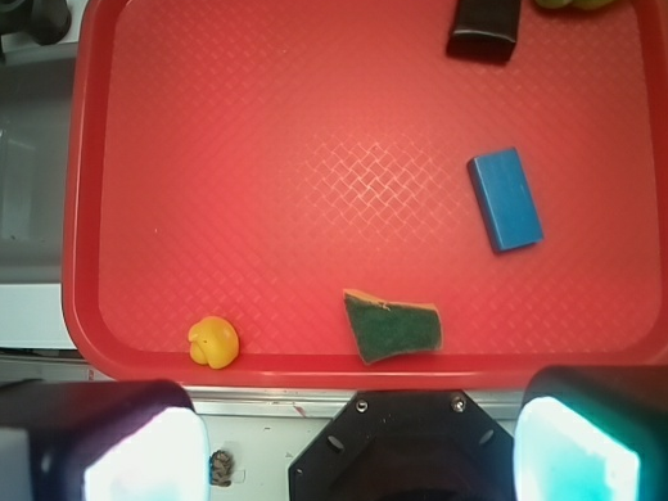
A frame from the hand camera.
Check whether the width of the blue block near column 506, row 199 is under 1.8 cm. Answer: nope
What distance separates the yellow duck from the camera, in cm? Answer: 26.1
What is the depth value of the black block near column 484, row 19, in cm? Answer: 27.6
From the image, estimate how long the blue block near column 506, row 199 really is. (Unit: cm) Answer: 6.4
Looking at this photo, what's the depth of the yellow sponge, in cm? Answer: 25.5
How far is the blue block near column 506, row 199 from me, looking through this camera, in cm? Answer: 27.0
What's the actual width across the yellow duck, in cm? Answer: 3.1
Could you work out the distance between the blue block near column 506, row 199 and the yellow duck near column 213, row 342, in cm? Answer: 20.6
